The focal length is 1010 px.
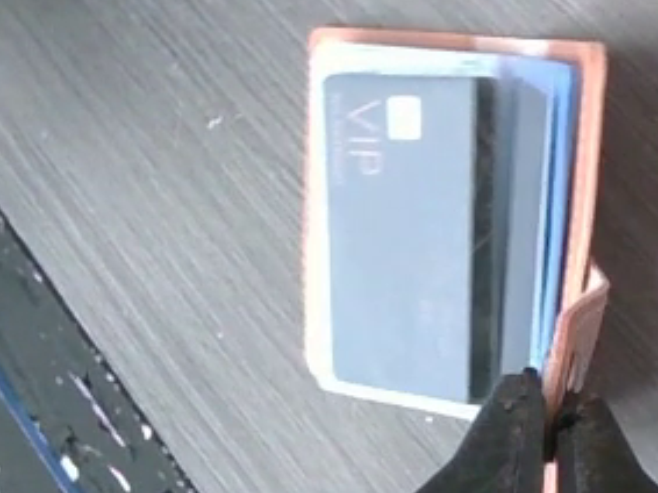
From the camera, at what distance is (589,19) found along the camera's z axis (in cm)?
24.3

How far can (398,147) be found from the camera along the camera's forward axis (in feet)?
0.880

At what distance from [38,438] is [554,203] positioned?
28.9cm

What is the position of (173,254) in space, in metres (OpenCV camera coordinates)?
(-0.051, 0.003, 0.374)

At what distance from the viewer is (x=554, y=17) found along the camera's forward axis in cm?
25.0

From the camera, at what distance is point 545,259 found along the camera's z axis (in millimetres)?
238

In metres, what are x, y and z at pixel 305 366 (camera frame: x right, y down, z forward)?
(-0.006, 0.039, 0.333)

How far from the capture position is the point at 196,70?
352 mm

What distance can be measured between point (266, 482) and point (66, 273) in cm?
12.4

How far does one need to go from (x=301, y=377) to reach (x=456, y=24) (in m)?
0.127

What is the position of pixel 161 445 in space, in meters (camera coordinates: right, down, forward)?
(-0.059, 0.074, 0.395)

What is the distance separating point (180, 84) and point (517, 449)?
0.878 ft

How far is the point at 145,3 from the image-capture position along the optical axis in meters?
0.366

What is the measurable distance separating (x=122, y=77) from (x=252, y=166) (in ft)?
0.234

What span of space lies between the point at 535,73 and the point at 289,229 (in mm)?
117

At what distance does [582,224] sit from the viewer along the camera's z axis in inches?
9.00

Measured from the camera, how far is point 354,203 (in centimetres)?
28.1

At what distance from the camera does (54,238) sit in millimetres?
426
